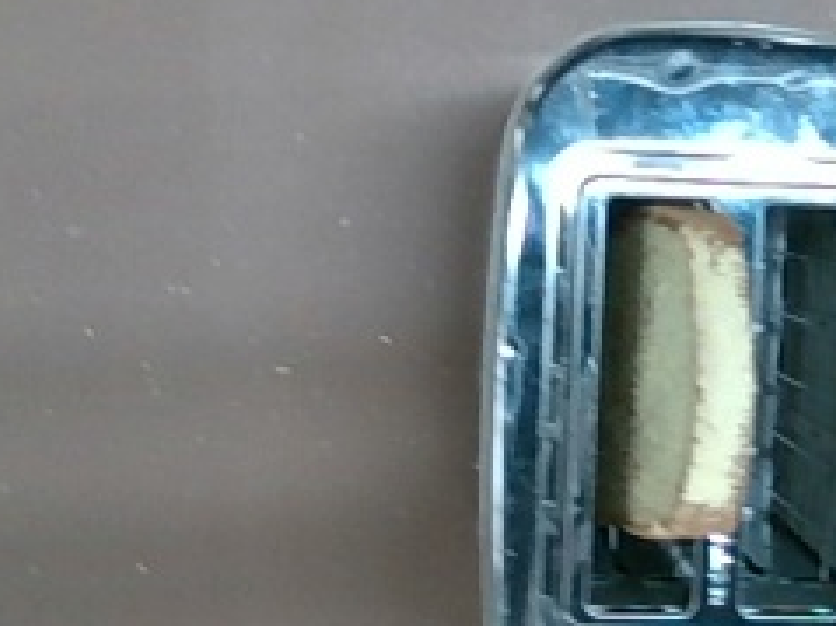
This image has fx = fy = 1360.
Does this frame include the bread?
Yes
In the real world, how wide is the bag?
I can't tell, because I don't see any bag.
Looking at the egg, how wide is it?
The camera can't see the egg from here.
